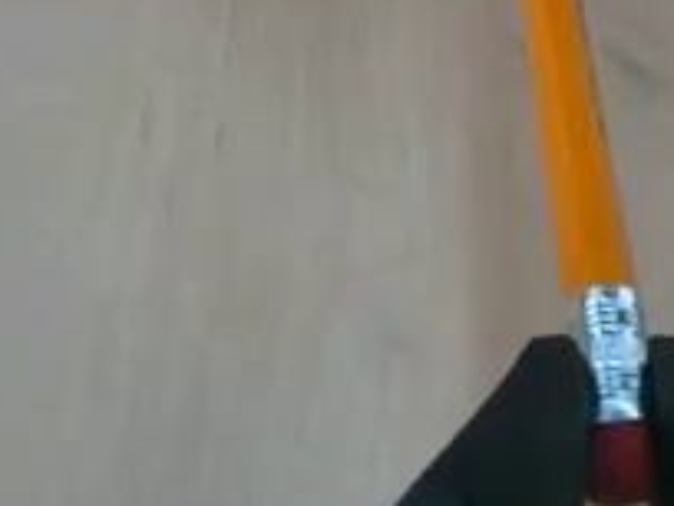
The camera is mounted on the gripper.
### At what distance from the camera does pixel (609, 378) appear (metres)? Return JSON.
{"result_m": 0.094}

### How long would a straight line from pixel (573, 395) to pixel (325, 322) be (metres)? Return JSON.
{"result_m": 0.055}

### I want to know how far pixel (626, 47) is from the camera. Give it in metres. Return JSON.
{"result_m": 0.160}

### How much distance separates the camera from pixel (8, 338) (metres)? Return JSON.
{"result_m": 0.139}

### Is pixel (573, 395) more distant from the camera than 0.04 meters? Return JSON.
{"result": true}

